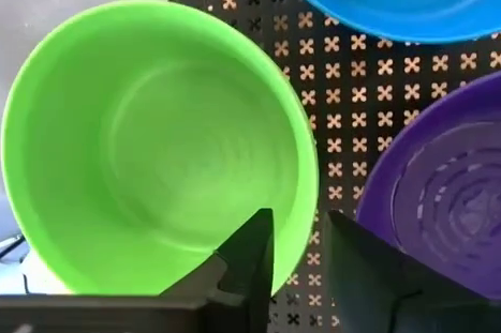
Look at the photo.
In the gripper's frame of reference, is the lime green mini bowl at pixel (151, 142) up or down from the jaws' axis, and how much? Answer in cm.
up by 1.0
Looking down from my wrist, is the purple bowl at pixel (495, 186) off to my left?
no
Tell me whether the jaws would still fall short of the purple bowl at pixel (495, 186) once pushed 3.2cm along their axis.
yes
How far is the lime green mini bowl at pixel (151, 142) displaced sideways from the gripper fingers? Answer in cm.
left by 6.9
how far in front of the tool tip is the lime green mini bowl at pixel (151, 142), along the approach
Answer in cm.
6.4
